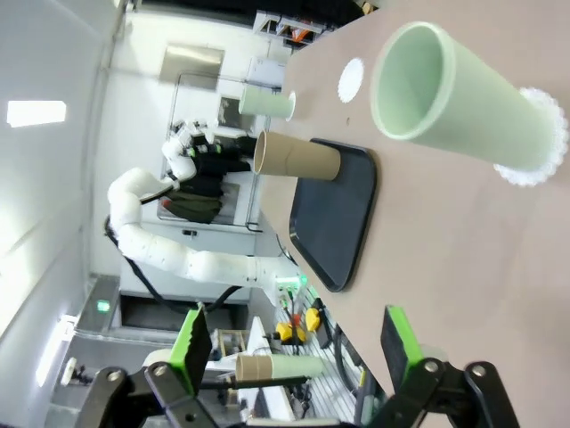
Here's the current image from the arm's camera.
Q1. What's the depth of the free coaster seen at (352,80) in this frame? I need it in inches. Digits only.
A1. 23.9

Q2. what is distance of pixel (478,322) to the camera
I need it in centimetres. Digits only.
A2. 28.6

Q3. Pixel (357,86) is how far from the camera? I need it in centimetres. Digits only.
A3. 58.0

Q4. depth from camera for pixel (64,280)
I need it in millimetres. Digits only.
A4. 3136

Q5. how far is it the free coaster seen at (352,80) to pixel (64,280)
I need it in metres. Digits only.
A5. 3.861

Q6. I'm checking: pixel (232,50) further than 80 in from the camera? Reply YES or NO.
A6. YES

